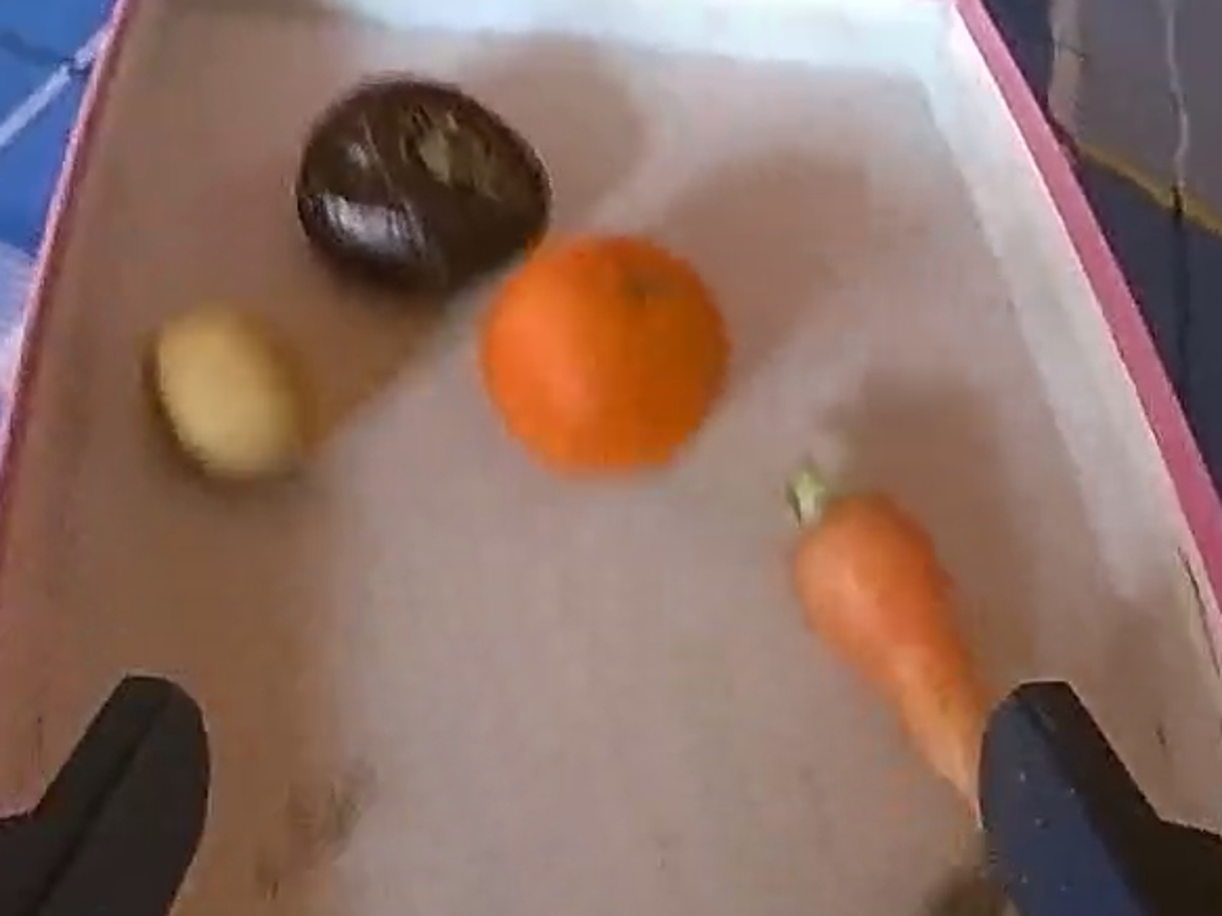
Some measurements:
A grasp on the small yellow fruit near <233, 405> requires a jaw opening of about 0.8 inches.
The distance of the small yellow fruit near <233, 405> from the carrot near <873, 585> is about 3.9 inches.
